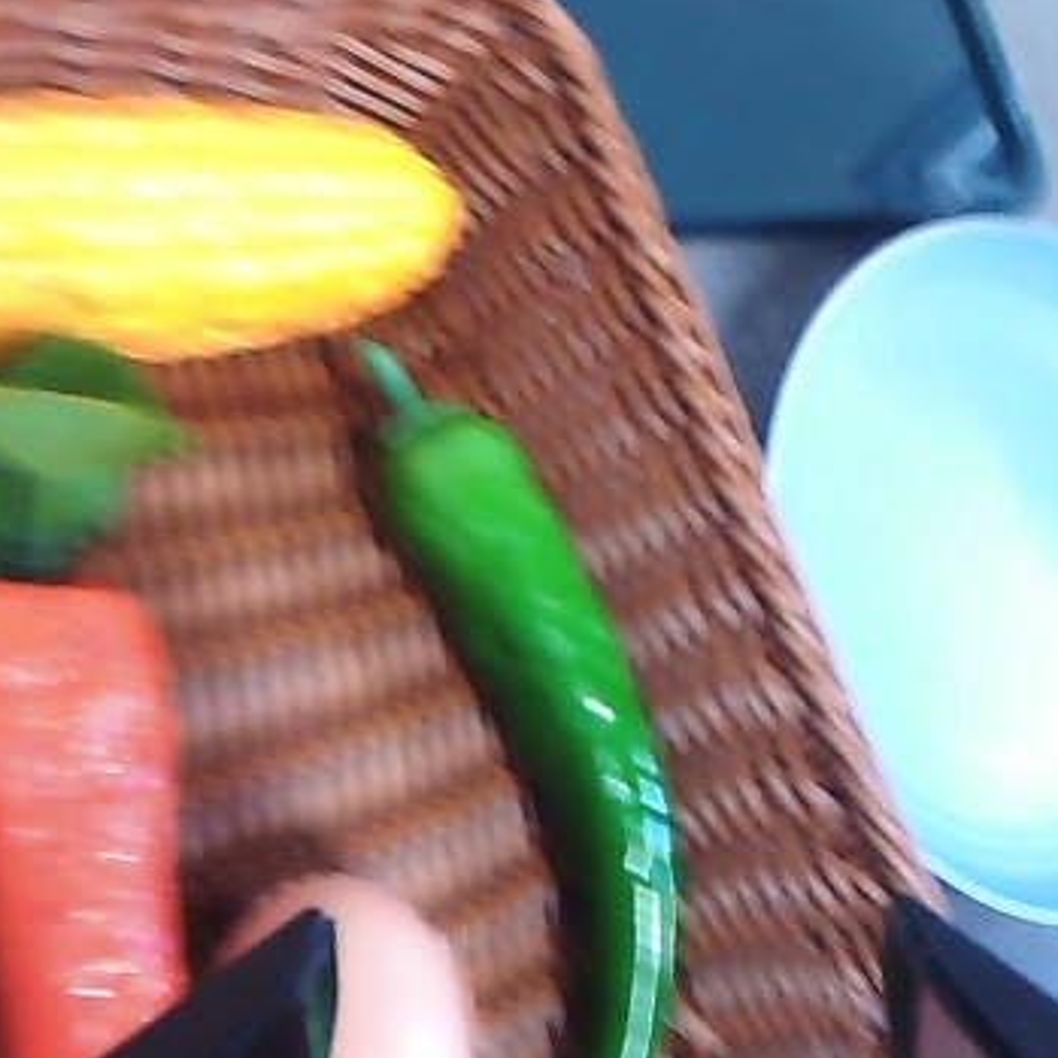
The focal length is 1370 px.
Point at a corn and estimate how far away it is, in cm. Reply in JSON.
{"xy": [156, 228], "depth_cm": 23.7}
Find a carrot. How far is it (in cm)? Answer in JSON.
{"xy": [34, 729], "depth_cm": 21.0}
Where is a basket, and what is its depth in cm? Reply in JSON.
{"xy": [344, 747], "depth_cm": 27.7}
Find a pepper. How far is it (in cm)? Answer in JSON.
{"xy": [480, 525], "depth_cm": 27.6}
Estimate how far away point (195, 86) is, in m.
0.279
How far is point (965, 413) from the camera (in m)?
0.445
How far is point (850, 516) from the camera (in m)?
0.400
